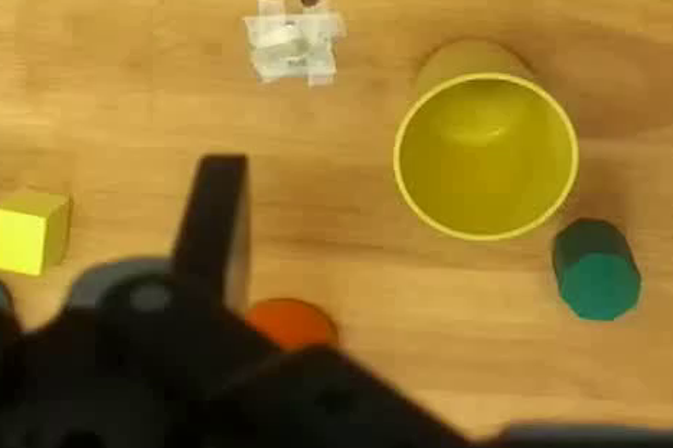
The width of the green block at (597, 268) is 0.039 m.
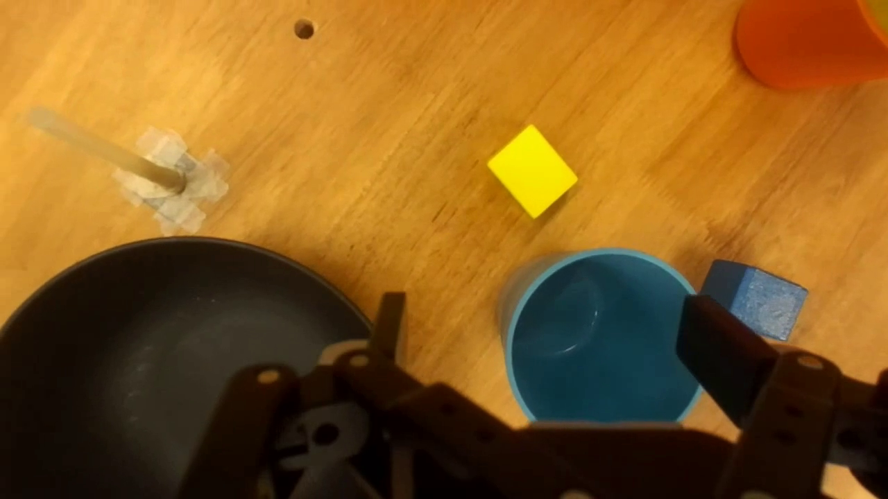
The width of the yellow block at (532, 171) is 0.035 m.
